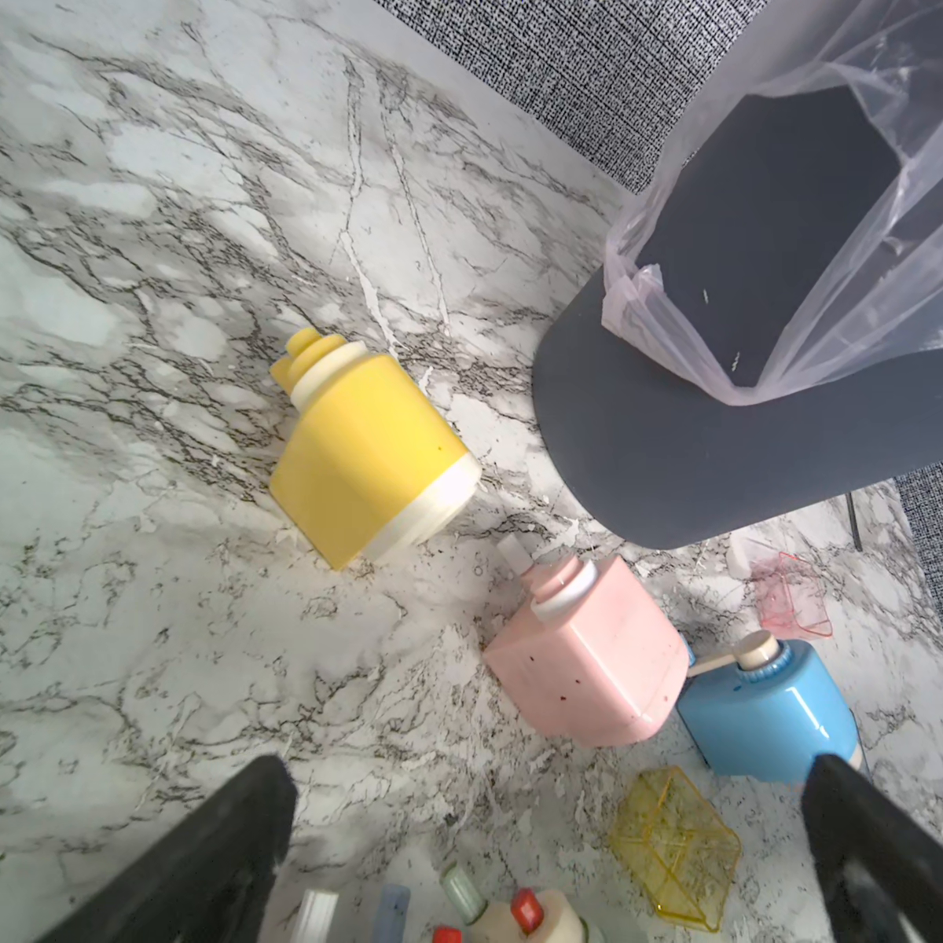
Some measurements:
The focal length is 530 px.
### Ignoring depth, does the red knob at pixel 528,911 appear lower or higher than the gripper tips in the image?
lower

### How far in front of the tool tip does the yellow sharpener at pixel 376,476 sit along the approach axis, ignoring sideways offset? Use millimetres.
~104 mm

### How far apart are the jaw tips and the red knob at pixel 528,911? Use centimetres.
~13.7 cm

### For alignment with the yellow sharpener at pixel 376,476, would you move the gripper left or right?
left

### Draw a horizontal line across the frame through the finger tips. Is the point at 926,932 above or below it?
below

